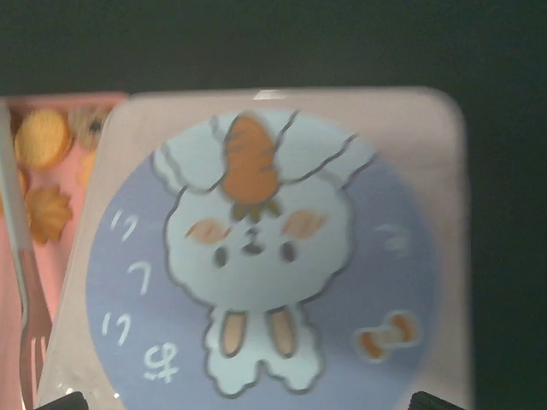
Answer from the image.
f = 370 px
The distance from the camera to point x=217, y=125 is 19.1 cm.
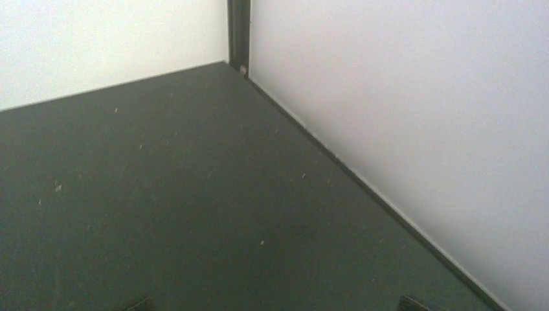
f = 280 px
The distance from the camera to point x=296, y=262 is 24.7 cm.
